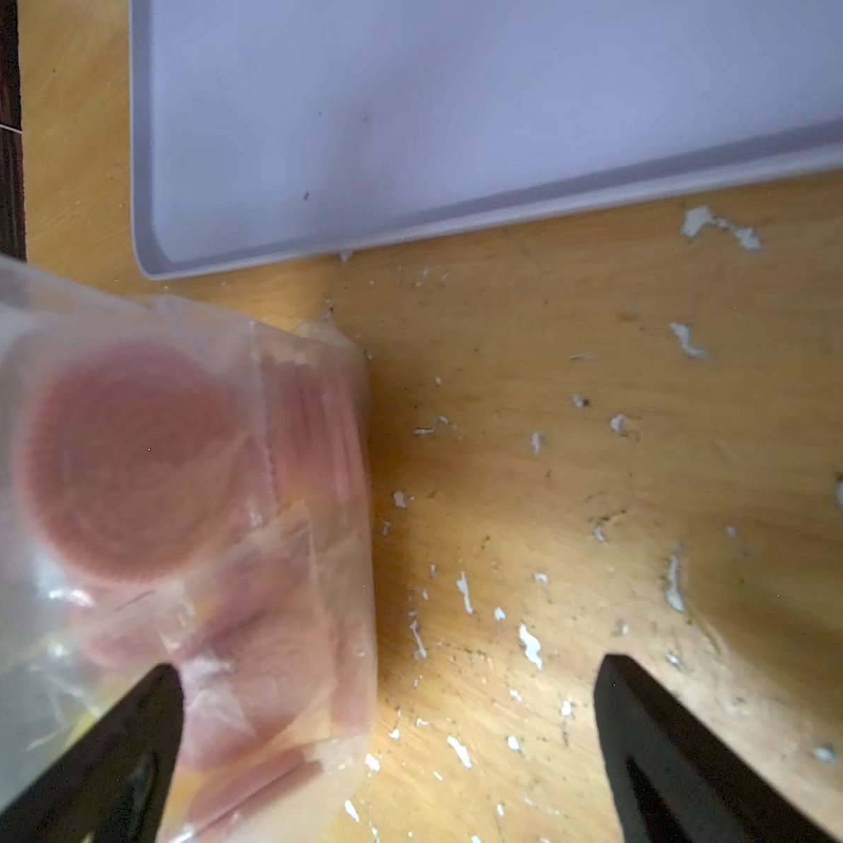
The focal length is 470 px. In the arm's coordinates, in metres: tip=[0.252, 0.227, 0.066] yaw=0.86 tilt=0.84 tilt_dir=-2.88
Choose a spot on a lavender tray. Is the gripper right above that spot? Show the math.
Lavender tray: pixel (429, 109)
Spot straight below the gripper: (522, 598)
Offset right in the picture ≈ -0.031 m
Offset up in the picture ≈ 0.141 m
Picture right, in the arm's axes = (cos(yaw), sin(yaw)) = (cos(0.86), sin(0.86)) = (0.652, 0.758)
Picture up, in the arm's axes = (-sin(yaw), cos(yaw)) = (-0.758, 0.652)
Move = offset right · picture right + offset up · picture up = -0.031 · (0.652, 0.758) + 0.141 · (-0.758, 0.652) = (-0.127, 0.068) m
Goal = tip + move = (0.252, 0.227) + (-0.127, 0.068) = (0.125, 0.295) m
Length of the move = √((-0.127)² + 0.068²) = 0.144 m
Lined up (within 0.02 m)? 0.144 ≥ 0.02, so no
